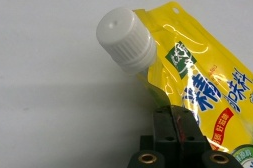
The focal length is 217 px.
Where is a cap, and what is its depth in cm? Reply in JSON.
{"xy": [125, 39], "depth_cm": 9.8}
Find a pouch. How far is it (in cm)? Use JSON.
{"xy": [238, 106], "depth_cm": 14.0}
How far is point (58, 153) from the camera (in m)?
0.129
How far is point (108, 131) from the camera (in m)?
0.149
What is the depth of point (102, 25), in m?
0.106
